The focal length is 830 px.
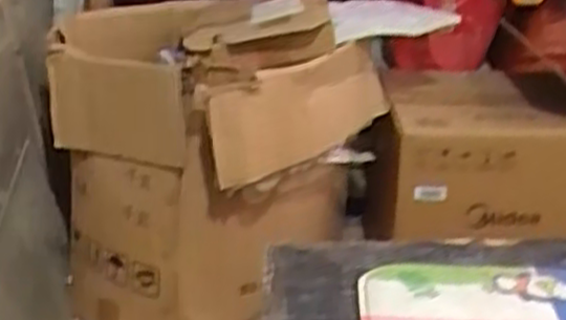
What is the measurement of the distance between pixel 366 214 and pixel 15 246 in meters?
0.704

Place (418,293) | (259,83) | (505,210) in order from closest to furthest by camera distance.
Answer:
1. (418,293)
2. (259,83)
3. (505,210)

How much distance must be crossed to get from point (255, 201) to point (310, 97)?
171mm

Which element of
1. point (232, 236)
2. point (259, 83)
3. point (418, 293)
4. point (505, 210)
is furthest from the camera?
point (505, 210)

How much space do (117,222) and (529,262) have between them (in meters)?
0.572

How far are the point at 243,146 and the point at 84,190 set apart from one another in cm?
28.5

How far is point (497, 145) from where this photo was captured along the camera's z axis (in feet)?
4.231

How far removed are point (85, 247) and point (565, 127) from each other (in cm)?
75.5

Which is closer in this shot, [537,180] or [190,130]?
[190,130]

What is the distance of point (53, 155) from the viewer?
4.205 feet

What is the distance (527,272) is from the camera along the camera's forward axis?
3.194 ft

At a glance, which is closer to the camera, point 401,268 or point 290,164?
point 401,268

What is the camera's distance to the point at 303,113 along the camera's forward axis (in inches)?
45.80

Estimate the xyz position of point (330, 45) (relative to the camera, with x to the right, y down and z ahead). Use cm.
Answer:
(7.0, -16.8, 121.7)

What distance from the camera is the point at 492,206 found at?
132.2 centimetres

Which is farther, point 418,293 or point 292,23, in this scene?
point 292,23

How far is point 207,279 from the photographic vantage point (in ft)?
3.914

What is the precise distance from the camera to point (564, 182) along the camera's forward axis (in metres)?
1.296

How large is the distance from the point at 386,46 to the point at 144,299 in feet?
2.516

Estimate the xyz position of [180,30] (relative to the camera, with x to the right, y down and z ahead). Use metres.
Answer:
(-0.161, -0.203, 1.315)

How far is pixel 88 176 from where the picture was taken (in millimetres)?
1224

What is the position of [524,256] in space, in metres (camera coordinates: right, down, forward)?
(0.297, 0.118, 1.014)

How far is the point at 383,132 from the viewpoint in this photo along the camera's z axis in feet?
4.746
